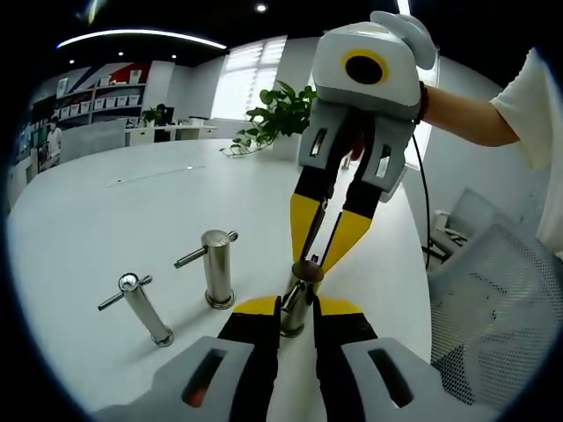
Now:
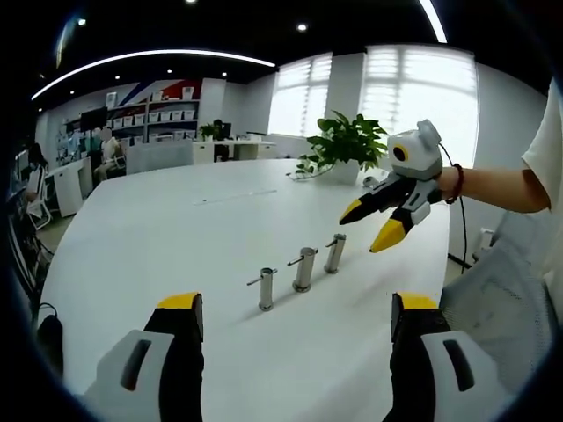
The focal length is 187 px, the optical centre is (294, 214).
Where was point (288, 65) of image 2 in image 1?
[240, 48]
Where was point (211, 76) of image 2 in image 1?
[160, 59]
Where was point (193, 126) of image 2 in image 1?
[136, 112]
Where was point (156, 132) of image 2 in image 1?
[100, 120]
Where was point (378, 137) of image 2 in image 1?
hidden
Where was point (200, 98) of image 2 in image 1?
[146, 81]
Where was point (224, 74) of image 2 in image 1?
[174, 56]
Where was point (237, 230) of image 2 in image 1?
[143, 214]
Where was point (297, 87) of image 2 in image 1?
[246, 70]
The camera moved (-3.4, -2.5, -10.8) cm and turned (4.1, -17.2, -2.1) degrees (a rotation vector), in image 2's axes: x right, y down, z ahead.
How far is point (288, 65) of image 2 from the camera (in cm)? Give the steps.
In image 1: (240, 48)
Lens distortion: too large to triangulate
Depth by eye ≈ 335.5 cm
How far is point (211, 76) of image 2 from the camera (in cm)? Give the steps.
In image 1: (160, 59)
Lens distortion: too large to triangulate
Depth by eye ≈ 400.4 cm
